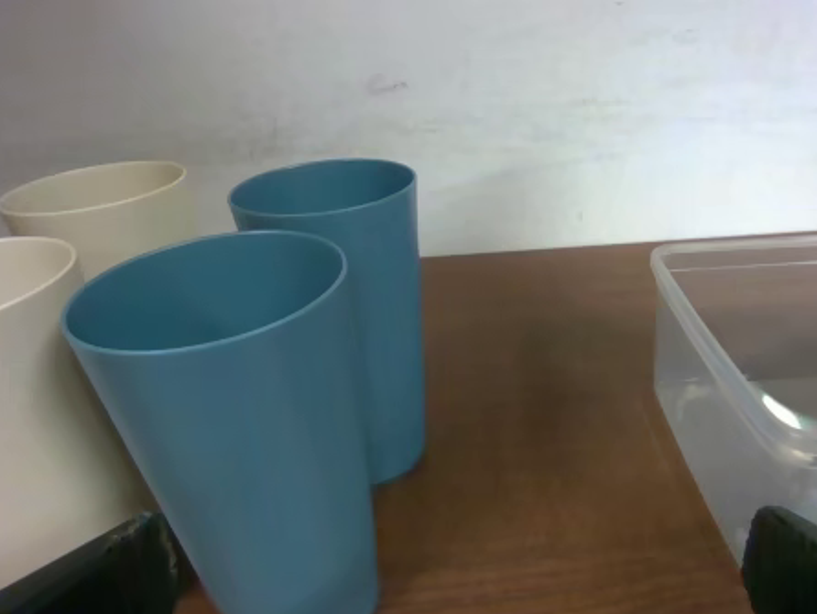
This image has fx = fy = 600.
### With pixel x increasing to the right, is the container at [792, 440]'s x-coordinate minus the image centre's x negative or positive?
positive

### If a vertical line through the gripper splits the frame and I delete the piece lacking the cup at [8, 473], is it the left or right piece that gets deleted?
right

